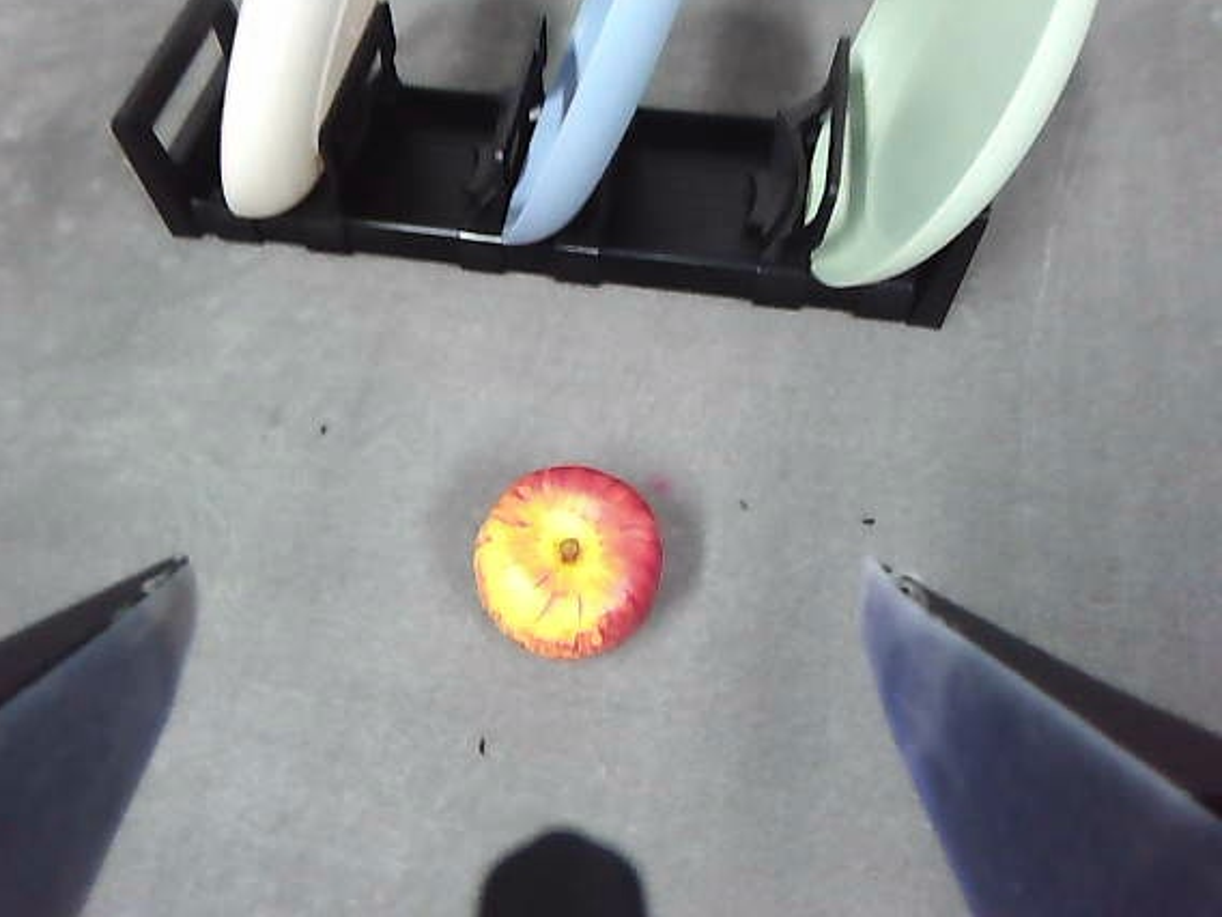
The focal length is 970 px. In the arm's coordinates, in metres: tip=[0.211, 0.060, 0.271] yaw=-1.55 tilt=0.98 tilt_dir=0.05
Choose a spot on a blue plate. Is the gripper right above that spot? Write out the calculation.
Blue plate: pixel (609, 59)
Spot straight below the gripper: (575, 891)
Offset right in the picture ≈ 0.017 m
Offset up in the picture ≈ 0.247 m
Picture right, in the arm's axes = (cos(yaw), sin(yaw)) = (cos(-1.55), sin(-1.55)) = (0.021, -1.000)
Picture up, in the arm's axes = (-sin(yaw), cos(yaw)) = (1.000, 0.021)
Move = offset right × picture right + offset up × picture up = 0.017 × (0.021, -1.000) + 0.247 × (1.000, 0.021) = (0.247, -0.012) m
New position = tip + move = (0.211, 0.060) + (0.247, -0.012) = (0.458, 0.048) m
Length of the move = √(0.247² + (-0.012)²) = 0.247 m
Lined up (within 0.02 m)? 0.247 ≥ 0.02, so no
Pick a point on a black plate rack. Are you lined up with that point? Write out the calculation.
Black plate rack: pixel (579, 265)
Spot straight below the gripper: (575, 891)
Offset right in the picture ≈ 0.005 m
Offset up in the picture ≈ 0.277 m
Picture right, in the arm's axes = (cos(yaw), sin(yaw)) = (cos(-1.55), sin(-1.55)) = (0.021, -1.000)
Picture up, in the arm's axes = (-sin(yaw), cos(yaw)) = (1.000, 0.021)
Move = offset right × picture right + offset up × picture up = 0.005 × (0.021, -1.000) + 0.277 × (1.000, 0.021) = (0.277, 0.001) m
New position = tip + move = (0.211, 0.060) + (0.277, 0.001) = (0.488, 0.061) m
Length of the move = √(0.277² + 0.001²) = 0.277 m
Lined up (within 0.02 m)? 0.277 ≥ 0.02, so no
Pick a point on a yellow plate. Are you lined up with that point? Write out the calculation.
Yellow plate: pixel (302, 35)
Spot straight below the gripper: (575, 891)
Offset right in the picture ≈ -0.103 m
Offset up in the picture ≈ 0.282 m
Picture right, in the arm's axes = (cos(yaw), sin(yaw)) = (cos(-1.55), sin(-1.55)) = (0.021, -1.000)
Picture up, in the arm's axes = (-sin(yaw), cos(yaw)) = (1.000, 0.021)
Move = offset right × picture right + offset up × picture up = -0.103 × (0.021, -1.000) + 0.282 × (1.000, 0.021) = (0.280, 0.109) m
New position = tip + move = (0.211, 0.060) + (0.280, 0.109) = (0.491, 0.169) m
Length of the move = √(0.280² + 0.109²) = 0.300 m
Lined up (within 0.02 m)? 0.300 ≥ 0.02, so no
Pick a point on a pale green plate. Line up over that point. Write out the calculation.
Pale green plate: pixel (964, 65)
Spot straight below the gripper: (575, 891)
Offset right in the picture ≈ 0.174 m
Offset up in the picture ≈ 0.310 m
Picture right, in the arm's axes = (cos(yaw), sin(yaw)) = (cos(-1.55), sin(-1.55)) = (0.021, -1.000)
Picture up, in the arm's axes = (-sin(yaw), cos(yaw)) = (1.000, 0.021)
Move = offset right × picture right + offset up × picture up = 0.174 × (0.021, -1.000) + 0.310 × (1.000, 0.021) = (0.314, -0.167) m
New position = tip + move = (0.211, 0.060) + (0.314, -0.167) = (0.525, -0.107) m
Length of the move = √(0.314² + (-0.167)²) = 0.356 m
Lined up already (within 0.02 m)? 0.356 ≥ 0.02, so no
